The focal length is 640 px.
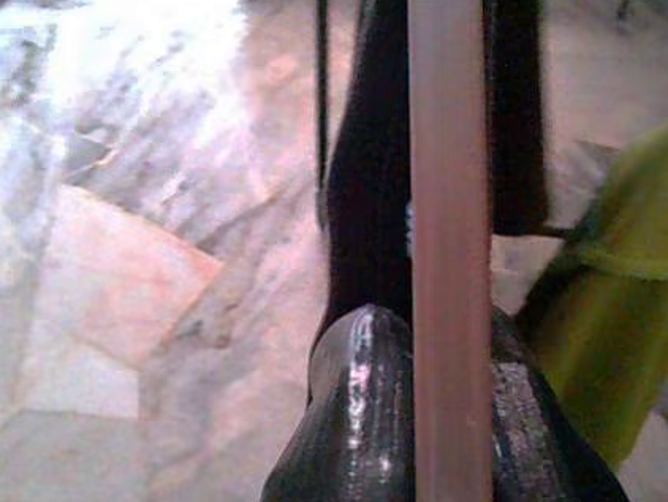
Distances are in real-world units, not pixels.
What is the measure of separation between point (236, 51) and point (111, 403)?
71.0cm

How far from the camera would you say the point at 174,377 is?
2.819ft

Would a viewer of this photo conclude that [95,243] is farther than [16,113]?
No

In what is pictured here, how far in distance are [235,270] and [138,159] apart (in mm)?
289

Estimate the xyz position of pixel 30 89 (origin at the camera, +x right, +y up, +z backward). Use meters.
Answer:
(-0.546, 0.290, -1.208)

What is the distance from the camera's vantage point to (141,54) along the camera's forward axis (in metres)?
1.253

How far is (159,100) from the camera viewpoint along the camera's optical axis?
3.859 feet

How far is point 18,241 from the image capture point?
3.291ft

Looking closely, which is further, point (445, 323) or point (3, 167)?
point (3, 167)

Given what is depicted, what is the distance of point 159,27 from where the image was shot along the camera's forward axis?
51.18 inches

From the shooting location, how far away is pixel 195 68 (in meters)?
1.222

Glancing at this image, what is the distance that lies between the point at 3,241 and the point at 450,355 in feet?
3.526

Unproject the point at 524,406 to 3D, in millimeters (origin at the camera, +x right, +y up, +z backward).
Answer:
(19, -16, -64)

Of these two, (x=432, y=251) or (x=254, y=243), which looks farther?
(x=254, y=243)

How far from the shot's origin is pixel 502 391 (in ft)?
0.214

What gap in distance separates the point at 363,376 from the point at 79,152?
1136mm

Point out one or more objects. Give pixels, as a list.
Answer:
- pale hanger [450,151]

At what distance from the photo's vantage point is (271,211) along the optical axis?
1014 mm
